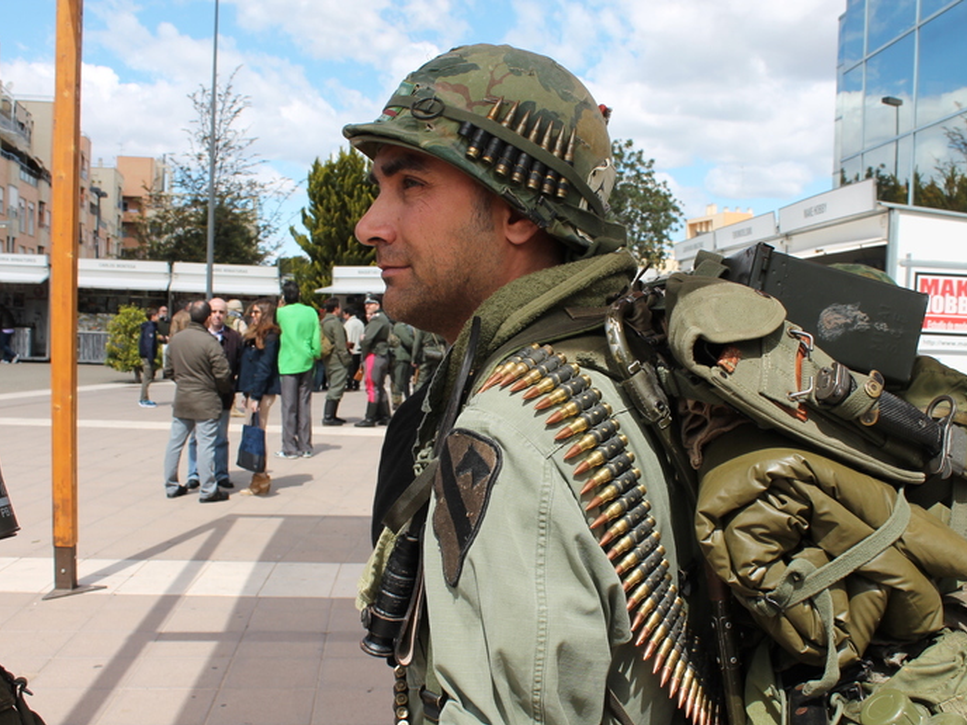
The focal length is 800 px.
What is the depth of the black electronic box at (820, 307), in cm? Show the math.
Endpoints: (723, 263), (919, 337)
Real size ≈ 38.3 cm
Size in the image = sqrt((919 - 723)^2 + (337 - 263)^2) = 210 px
Distance = focal length * real size / size in the image = 800 * 38.3 / 210 = 145.9 cm
